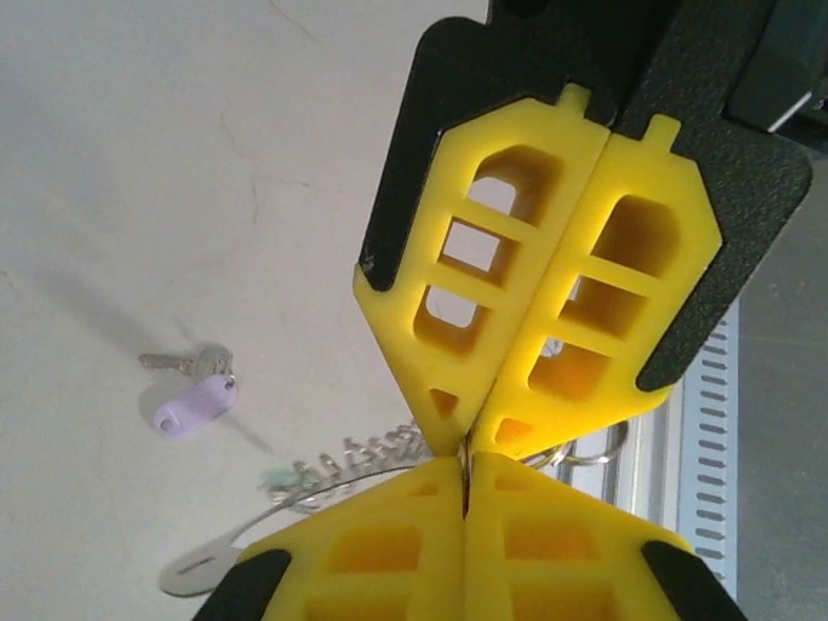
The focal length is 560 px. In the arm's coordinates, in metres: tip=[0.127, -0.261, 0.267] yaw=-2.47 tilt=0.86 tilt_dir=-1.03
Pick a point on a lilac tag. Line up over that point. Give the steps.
Lilac tag: pixel (210, 399)
Going straight down, the gripper lands at: (406, 508)
Offset right in the image: about -0.117 m
Offset up in the image: about 0.061 m
Image right, in the arm's axes = (cos(yaw), sin(yaw)) = (cos(-2.47), sin(-2.47)) = (-0.783, -0.622)
Image up, in the arm's axes = (-sin(yaw), cos(yaw)) = (0.622, -0.783)
Move = offset right * image right + offset up * image up = -0.117 * (-0.783, -0.622) + 0.061 * (0.622, -0.783) = (0.130, 0.025) m
New position = tip + move = (0.127, -0.261) + (0.130, 0.025) = (0.257, -0.236) m
Distance to move = sqrt(0.130^2 + 0.025^2) = 0.132 m
Lined up to begin with (within 0.02 m)? 0.132 >= 0.02, so no
